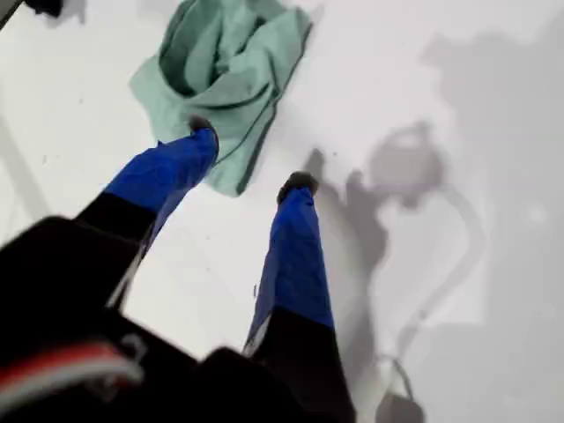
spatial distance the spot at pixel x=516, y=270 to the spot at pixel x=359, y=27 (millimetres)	218
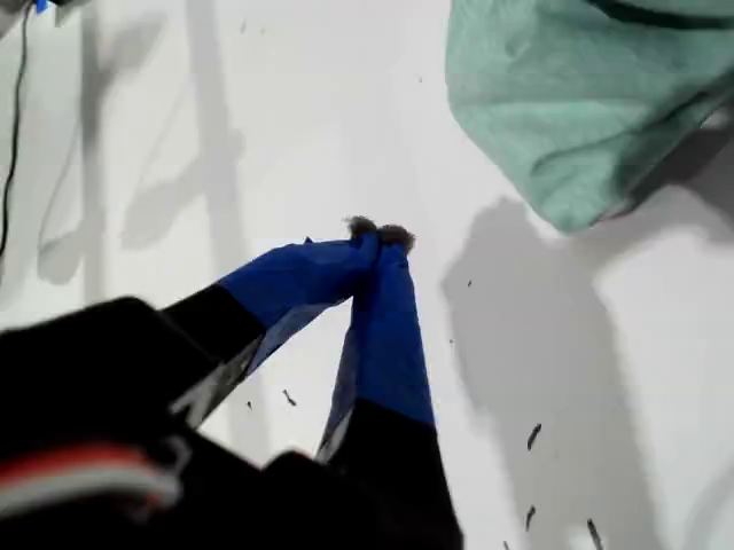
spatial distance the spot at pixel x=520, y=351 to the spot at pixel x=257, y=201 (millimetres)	160
